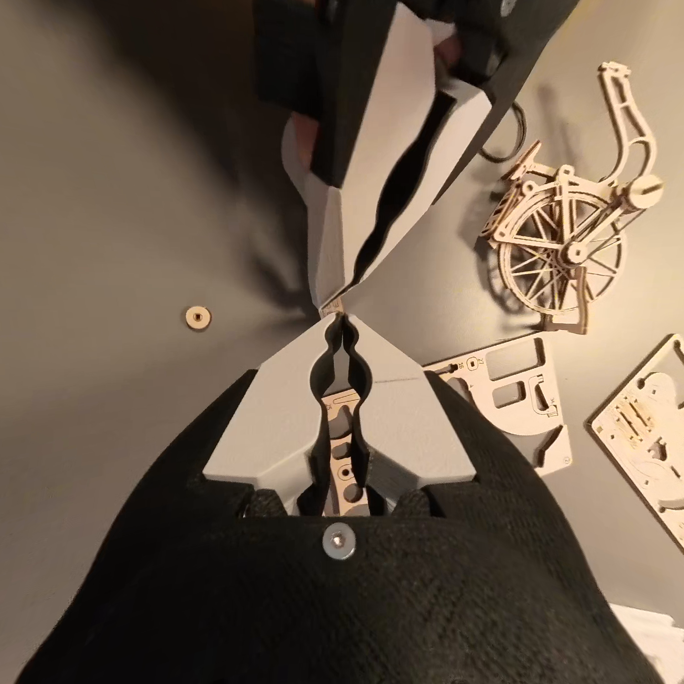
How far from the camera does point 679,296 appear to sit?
19.6cm

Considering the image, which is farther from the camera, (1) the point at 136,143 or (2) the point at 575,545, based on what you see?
(1) the point at 136,143

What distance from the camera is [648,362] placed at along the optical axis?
19.3 cm

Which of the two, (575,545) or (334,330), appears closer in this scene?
(575,545)

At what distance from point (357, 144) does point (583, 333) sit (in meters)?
0.151

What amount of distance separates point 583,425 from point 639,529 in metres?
0.096

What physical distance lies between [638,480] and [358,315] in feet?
0.751

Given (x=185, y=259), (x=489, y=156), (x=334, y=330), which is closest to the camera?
(x=334, y=330)

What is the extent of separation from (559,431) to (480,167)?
17.1 centimetres

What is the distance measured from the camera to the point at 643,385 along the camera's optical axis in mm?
194

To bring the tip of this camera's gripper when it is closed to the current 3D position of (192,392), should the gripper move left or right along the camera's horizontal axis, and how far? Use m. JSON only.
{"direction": "left", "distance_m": 0.077}

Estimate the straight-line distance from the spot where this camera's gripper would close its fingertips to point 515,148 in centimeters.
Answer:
14.3

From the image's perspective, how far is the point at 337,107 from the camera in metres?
0.072

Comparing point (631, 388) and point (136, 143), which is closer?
point (136, 143)

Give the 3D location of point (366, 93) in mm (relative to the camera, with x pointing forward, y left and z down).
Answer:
(74, -6, -64)

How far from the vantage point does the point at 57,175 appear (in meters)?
0.131

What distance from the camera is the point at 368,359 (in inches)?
3.99

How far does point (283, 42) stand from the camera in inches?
3.16

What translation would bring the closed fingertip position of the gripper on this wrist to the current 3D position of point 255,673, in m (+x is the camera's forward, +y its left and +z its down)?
(-0.116, 0.011, 0.057)

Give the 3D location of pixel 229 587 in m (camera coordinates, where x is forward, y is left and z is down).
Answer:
(0.045, 0.018, 0.038)

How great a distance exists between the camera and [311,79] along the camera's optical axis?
0.267ft

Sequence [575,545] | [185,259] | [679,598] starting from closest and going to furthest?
1. [575,545]
2. [185,259]
3. [679,598]

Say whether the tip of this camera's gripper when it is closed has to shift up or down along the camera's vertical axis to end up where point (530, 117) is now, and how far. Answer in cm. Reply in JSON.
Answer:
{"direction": "up", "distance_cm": 11.8}

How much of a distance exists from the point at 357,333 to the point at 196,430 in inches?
2.60

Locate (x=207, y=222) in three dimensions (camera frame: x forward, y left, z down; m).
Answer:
(0.144, 0.067, -0.060)

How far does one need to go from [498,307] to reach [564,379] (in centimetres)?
6.8

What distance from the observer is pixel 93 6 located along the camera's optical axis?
129 mm
